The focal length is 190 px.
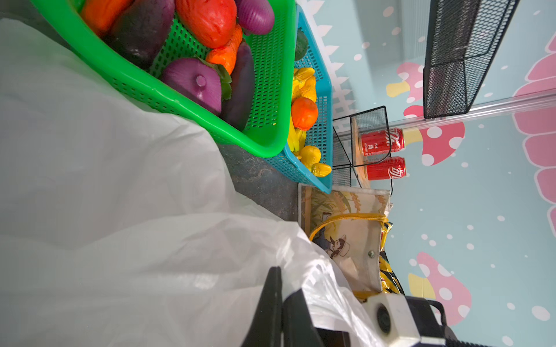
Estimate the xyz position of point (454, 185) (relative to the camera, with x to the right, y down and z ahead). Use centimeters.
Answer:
(61.4, 6.1, 68.8)

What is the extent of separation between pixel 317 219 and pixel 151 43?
0.48 m

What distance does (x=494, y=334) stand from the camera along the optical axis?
1.793ft

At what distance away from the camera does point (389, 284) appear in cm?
45.0

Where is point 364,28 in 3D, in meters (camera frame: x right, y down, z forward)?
(0.206, -0.322, 0.481)

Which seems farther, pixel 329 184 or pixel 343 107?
pixel 343 107

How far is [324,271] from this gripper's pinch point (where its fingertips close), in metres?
0.03

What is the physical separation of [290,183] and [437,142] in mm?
634

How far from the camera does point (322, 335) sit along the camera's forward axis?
0.661 feet

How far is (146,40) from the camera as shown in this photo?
19.9 centimetres

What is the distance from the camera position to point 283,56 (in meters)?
0.35

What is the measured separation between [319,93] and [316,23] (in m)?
0.19

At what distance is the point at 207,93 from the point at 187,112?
6.6 centimetres

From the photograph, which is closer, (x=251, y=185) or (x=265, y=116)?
(x=265, y=116)

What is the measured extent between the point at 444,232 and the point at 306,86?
2.146 ft

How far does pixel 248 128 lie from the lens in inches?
12.67

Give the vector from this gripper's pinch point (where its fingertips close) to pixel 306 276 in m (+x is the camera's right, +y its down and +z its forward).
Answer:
(0.014, 0.005, 0.012)

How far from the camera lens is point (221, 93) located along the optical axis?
0.937 ft

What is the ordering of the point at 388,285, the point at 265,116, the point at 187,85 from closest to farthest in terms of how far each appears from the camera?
the point at 187,85
the point at 265,116
the point at 388,285

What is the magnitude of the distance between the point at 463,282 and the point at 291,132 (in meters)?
0.70

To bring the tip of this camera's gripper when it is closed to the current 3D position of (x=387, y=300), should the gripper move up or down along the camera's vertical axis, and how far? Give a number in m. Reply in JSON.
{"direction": "down", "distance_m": 0.058}

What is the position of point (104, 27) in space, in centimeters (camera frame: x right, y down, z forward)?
(-17.0, -12.5, 18.6)

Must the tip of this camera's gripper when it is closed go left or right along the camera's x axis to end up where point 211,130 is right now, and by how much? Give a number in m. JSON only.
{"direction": "left", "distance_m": 0.069}

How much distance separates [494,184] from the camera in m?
0.64

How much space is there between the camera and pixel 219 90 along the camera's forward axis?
24.5 centimetres

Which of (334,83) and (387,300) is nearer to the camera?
(387,300)

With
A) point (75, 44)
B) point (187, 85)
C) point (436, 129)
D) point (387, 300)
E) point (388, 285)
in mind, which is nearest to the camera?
point (75, 44)
